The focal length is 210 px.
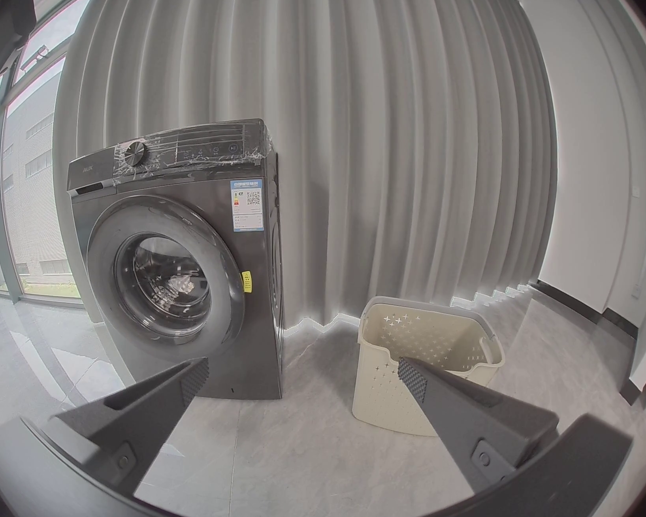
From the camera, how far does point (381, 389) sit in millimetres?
487

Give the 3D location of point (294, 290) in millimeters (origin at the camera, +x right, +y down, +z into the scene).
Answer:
(-135, 155, 987)

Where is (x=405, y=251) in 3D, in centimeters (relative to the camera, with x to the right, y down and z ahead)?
(41.7, -3.4, 100.9)

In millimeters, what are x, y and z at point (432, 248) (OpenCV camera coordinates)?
(590, -51, 1050)

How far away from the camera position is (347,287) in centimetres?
107.3

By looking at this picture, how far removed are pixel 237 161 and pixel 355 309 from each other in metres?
0.937

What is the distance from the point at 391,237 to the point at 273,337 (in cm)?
73.0

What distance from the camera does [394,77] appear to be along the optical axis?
726 mm

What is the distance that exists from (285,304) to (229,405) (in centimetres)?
51.1

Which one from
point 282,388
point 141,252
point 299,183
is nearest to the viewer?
point 141,252

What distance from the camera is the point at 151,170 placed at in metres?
0.333

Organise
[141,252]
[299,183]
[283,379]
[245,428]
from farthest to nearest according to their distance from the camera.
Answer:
[299,183] > [283,379] > [245,428] > [141,252]

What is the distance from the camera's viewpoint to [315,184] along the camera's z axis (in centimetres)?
85.6

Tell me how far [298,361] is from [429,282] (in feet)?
2.680

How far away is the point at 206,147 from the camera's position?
34.7cm

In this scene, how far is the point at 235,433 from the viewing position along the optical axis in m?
0.485

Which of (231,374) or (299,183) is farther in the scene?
(299,183)

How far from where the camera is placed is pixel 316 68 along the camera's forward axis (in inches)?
26.39

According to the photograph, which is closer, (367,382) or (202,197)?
(202,197)

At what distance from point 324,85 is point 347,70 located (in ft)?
0.532

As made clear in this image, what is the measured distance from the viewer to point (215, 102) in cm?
67.3

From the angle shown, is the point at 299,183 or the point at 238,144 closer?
the point at 238,144

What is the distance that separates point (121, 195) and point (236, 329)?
1.475ft
